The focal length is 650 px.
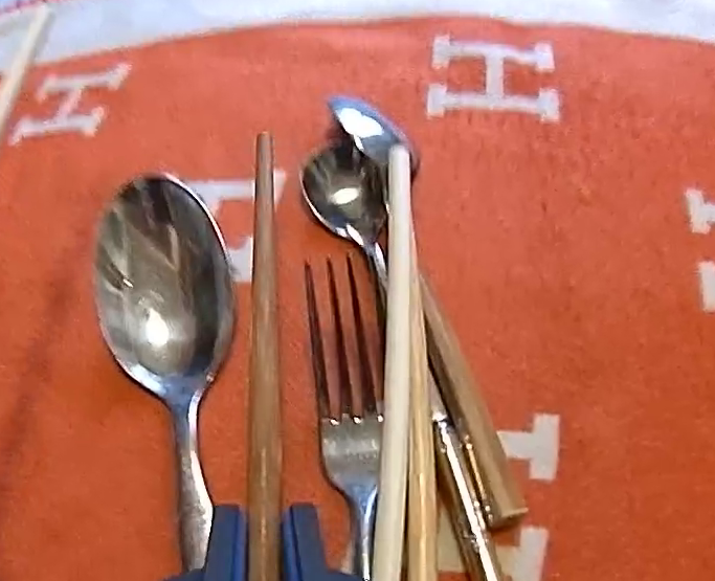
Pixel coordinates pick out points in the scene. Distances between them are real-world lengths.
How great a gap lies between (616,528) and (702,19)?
219mm

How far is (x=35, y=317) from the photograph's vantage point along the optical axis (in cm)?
18.6

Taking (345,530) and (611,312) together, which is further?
(611,312)

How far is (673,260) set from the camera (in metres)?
0.17

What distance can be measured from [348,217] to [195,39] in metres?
0.13

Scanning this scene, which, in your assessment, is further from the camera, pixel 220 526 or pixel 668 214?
pixel 668 214

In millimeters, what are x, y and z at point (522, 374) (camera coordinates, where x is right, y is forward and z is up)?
(42, 157, -20)

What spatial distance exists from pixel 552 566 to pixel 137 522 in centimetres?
10.1

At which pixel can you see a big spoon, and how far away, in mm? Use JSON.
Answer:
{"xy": [165, 285], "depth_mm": 165}

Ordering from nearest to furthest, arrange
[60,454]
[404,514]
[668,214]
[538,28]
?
[404,514] < [60,454] < [668,214] < [538,28]

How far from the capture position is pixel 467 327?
6.53 inches

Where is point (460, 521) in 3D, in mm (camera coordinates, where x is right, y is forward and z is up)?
(24, 134, -50)

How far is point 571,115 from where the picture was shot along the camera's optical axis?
20.5cm

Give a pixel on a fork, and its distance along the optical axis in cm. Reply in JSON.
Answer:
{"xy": [349, 369], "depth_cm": 16.3}

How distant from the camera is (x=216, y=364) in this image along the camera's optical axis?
0.16 metres

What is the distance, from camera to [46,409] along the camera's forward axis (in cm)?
16.7

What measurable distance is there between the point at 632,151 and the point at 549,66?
0.160 feet

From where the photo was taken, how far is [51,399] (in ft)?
0.55

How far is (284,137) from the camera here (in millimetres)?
215

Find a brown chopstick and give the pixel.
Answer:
(265,316)
